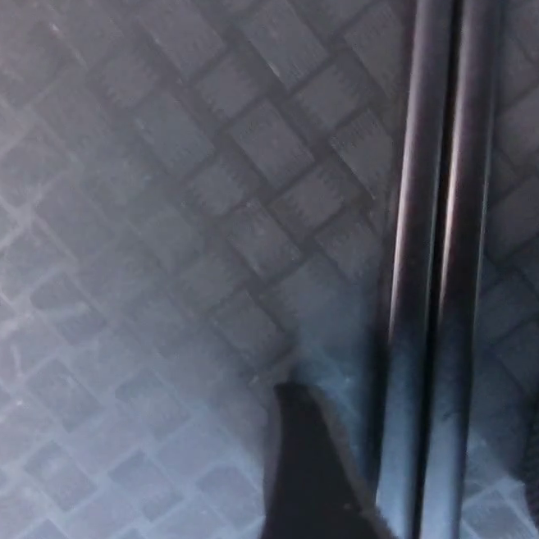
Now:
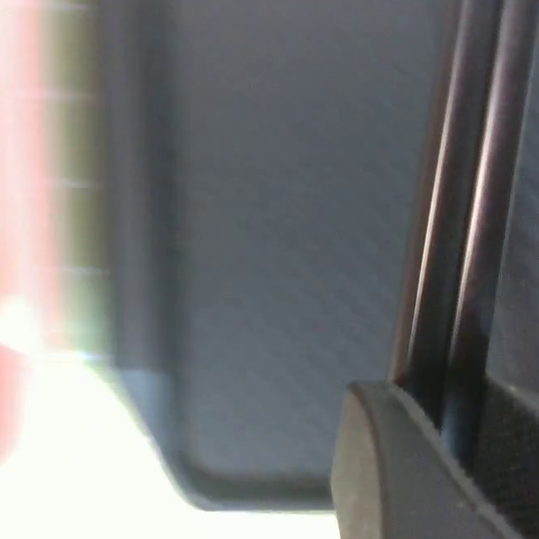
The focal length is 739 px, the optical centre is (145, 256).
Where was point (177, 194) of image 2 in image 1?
out of view
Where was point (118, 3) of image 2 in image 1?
out of view
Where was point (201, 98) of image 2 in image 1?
out of view
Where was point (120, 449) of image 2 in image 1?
out of view
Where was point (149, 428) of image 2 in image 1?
out of view
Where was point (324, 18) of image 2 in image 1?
out of view
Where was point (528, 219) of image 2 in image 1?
out of view
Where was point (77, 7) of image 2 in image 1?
out of view
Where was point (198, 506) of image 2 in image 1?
out of view
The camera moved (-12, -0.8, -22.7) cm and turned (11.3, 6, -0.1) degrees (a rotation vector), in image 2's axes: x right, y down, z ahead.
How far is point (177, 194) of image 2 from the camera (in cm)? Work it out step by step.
Match in image 1: out of view, so can't triangulate
Estimated depth ≈ 34.1 cm
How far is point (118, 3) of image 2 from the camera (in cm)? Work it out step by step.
Match in image 1: out of view, so can't triangulate
Estimated depth ≈ 33.6 cm
